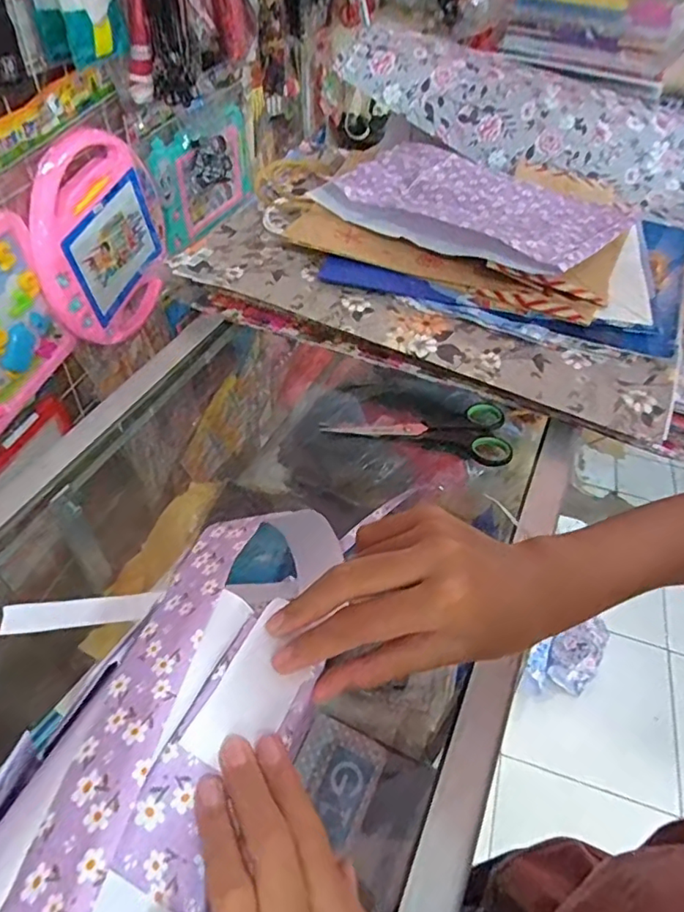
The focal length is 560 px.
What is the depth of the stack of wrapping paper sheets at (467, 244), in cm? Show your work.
Edge pixels: (311, 191), (610, 285)
Actual size ≈ 34.5 cm
Apparent size = √((610 − 311)² + (285 − 191)²) = 313 px
Distance from the camera = focal length × actual size / apparent size = 560 × 34.5 / 313 = 61.7 cm
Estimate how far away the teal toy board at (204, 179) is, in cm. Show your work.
Edge pixels: (234, 104), (171, 254)
Actual size ≈ 29.6 cm
Apparent size = √((234 − 171)² + (254 − 104)²) = 163 px
Distance from the camera = focal length × actual size / apparent size = 560 × 29.6 / 163 = 101.7 cm
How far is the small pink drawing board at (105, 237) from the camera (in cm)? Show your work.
Edge pixels: (61, 138), (127, 339)
Actual size ≈ 30.8 cm
Apparent size = √((127 − 61)² + (339 − 138)²) = 212 px
Distance from the camera = focal length × actual size / apparent size = 560 × 30.8 / 212 = 81.4 cm
